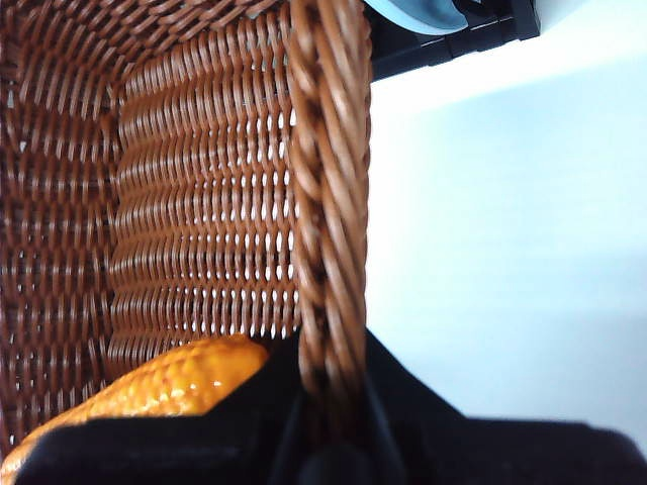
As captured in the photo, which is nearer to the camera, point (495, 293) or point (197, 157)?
point (197, 157)

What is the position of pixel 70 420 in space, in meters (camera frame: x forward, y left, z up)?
(0.163, 0.093, -0.064)

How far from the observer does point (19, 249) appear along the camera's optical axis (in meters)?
0.21

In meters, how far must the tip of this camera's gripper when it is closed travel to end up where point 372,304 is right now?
0.24

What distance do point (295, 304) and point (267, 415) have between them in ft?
0.31

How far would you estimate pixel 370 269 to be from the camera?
0.38 m

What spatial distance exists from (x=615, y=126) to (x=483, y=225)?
0.11 m

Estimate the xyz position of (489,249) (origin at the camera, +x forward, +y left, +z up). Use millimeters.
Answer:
(325, -113, -6)

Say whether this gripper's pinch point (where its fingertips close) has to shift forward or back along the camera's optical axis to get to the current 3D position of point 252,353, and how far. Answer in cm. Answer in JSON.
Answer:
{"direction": "forward", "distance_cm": 2.9}

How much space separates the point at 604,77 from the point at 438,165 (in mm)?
131

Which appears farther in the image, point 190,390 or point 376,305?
point 376,305

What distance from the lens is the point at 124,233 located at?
232mm

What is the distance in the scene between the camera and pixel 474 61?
1.338 ft

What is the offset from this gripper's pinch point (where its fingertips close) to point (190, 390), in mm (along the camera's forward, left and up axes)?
(16, 44, -16)

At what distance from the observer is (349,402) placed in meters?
0.09

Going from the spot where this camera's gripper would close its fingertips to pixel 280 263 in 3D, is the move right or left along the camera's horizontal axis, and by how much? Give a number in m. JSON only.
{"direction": "left", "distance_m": 0.021}

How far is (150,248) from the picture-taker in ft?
0.72

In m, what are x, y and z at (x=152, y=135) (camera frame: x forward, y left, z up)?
(0.223, 0.088, 0.051)

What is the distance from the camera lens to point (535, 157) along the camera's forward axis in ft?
1.10

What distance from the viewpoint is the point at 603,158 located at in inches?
12.08

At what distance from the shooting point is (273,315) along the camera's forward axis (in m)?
0.18

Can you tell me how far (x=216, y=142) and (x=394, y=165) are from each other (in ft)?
0.78

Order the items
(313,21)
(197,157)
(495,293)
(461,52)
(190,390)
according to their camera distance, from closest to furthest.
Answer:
1. (313,21)
2. (190,390)
3. (197,157)
4. (495,293)
5. (461,52)

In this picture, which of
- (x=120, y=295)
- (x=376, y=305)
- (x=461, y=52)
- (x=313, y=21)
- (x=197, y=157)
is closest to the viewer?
(x=313, y=21)

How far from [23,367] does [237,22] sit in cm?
18.5

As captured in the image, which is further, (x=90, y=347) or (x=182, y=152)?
(x=90, y=347)

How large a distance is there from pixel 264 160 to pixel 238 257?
0.04 meters
